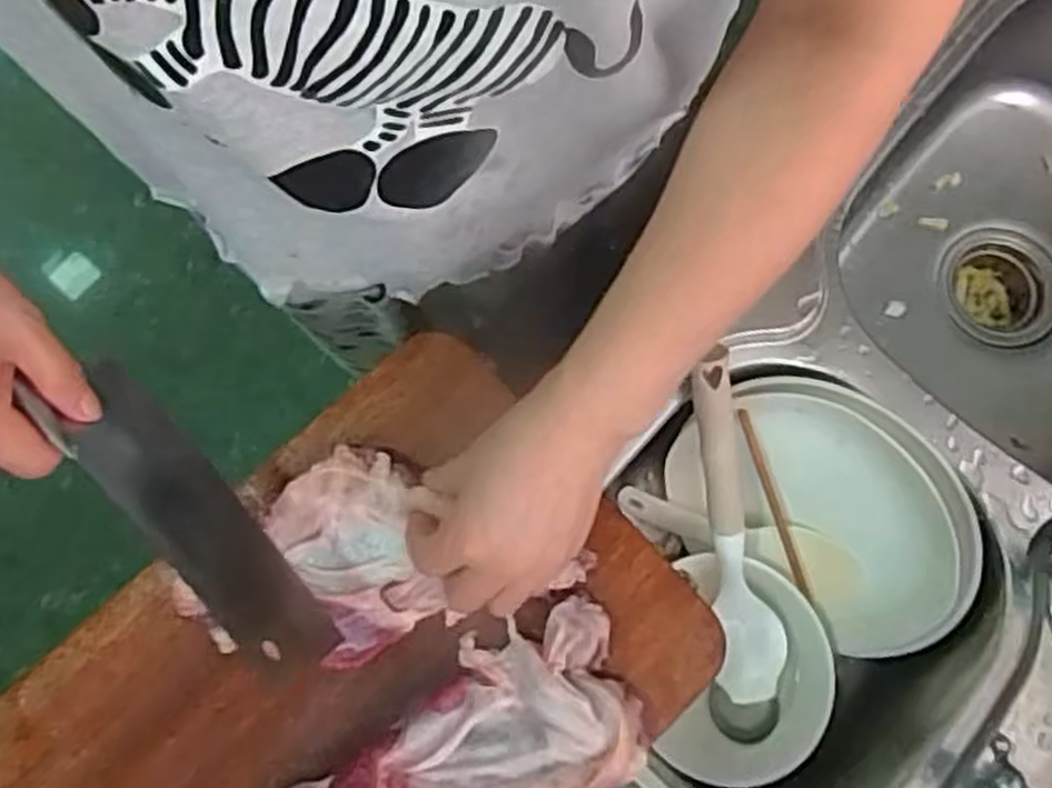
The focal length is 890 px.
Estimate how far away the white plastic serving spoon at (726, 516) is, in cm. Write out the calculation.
Opposite edges: (724, 354), (757, 719)
Physical size across the view ≈ 25.6 cm
Apparent size = √((757 − 724)² + (719 − 354)²) = 366 px
Distance from the camera = focal length × physical size / apparent size = 890 × 25.6 / 366 = 62.3 cm
